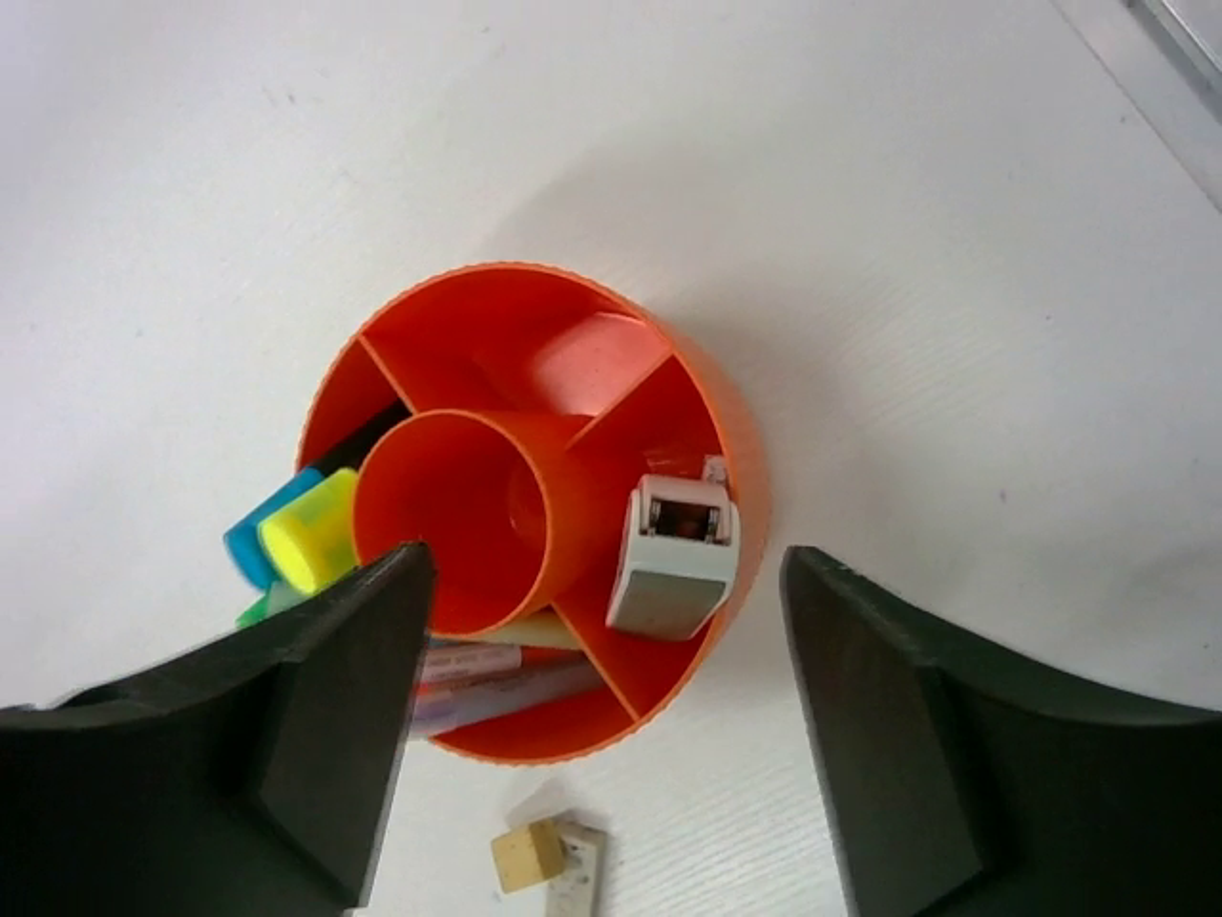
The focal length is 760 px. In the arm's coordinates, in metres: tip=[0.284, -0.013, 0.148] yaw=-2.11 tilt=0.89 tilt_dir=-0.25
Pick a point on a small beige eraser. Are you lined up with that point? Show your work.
Small beige eraser: at (527, 854)
Where the gripper would land, going straight down: (654, 539)
Offset right in the picture ≈ -0.082 m
Offset up in the picture ≈ -0.141 m
Picture right, in the arm's axes = (cos(yaw), sin(yaw)) = (cos(-2.11), sin(-2.11)) = (-0.513, -0.858)
Picture up, in the arm's axes = (-sin(yaw), cos(yaw)) = (0.858, -0.513)
Move = offset right · picture right + offset up · picture up = -0.082 · (-0.513, -0.858) + (-0.141) · (0.858, -0.513) = (-0.079, 0.143) m
Target = tip + move = (0.284, -0.013) + (-0.079, 0.143) = (0.205, 0.130) m
Distance to move = √((-0.079)² + 0.143²) = 0.163 m
Lined up (within 0.02 m)? 0.163 ≥ 0.02, so no
